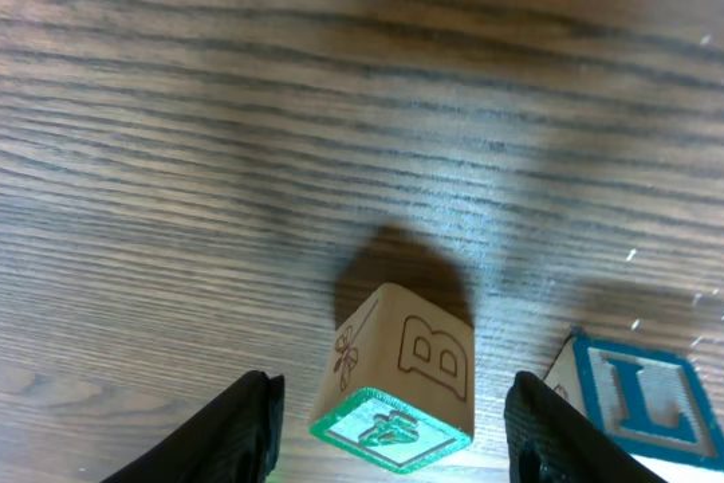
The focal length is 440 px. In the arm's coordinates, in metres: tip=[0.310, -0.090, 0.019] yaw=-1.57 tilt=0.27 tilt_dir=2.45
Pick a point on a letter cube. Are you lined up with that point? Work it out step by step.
Letter cube: at (394, 400)
Going straight down, the gripper lands at: (375, 396)
Offset right in the image ≈ 0.005 m
Offset up in the image ≈ 0.005 m
Image right, in the arm's axes = (cos(yaw), sin(yaw)) = (cos(-1.57), sin(-1.57)) = (0.001, -1.000)
Image up, in the arm's axes = (-sin(yaw), cos(yaw)) = (1.000, 0.001)
Move = offset right * image right + offset up * image up = 0.005 * (0.001, -1.000) + 0.005 * (1.000, 0.001) = (0.005, -0.005) m
New position = tip + move = (0.310, -0.090) + (0.005, -0.005) = (0.315, -0.095) m
Length of the move = sqrt(0.005^2 + (-0.005)^2) = 0.007 m
Lined up (within 0.02 m)? 0.007 < 0.02, so yes
